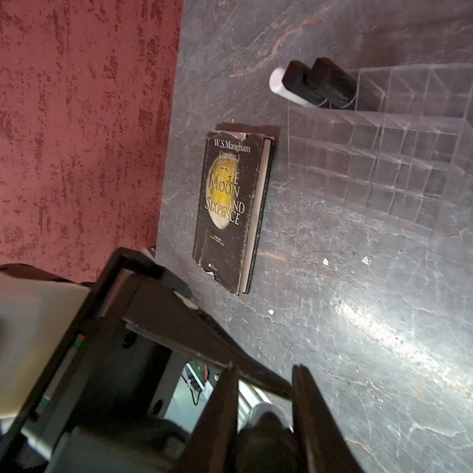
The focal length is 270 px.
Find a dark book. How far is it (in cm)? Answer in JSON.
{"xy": [236, 153], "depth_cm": 38.6}
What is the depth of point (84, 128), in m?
0.539
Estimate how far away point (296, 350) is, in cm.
33.8
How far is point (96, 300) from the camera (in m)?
0.129
